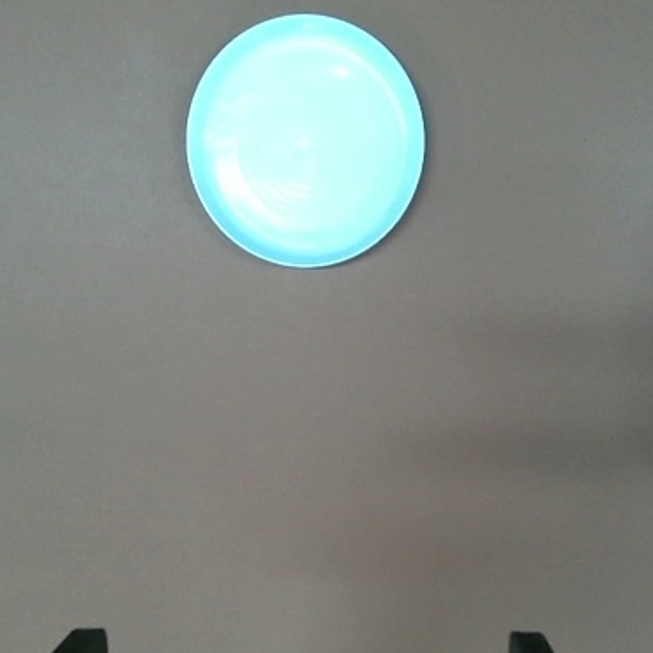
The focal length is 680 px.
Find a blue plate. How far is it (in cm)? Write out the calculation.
Pixel: (303, 135)
Edges: (188, 140), (424, 140)
Size in pixels = 424 - 188 = 236 px
Physical size ≈ 18.4 cm
Distance = focal length · physical size / size in pixels = 680 · 18.4 / 236 = 53.0 cm
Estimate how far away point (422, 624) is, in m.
0.640
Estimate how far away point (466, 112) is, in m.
0.529
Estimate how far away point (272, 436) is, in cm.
60.0
